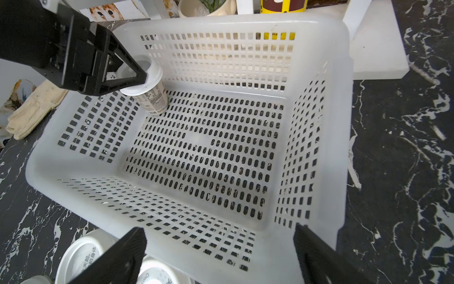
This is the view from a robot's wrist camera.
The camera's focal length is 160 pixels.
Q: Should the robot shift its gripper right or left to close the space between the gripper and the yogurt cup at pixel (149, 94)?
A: Left
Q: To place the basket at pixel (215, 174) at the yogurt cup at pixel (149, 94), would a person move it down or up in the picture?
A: Up
